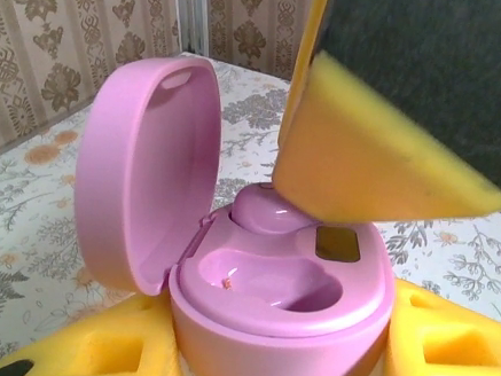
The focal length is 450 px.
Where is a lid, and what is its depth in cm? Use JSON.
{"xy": [149, 146], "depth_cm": 8.7}
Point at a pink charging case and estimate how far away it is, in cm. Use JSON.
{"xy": [282, 297], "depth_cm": 8.0}
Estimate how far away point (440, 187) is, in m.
0.063
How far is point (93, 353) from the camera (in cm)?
6.8
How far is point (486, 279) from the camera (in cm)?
42.1
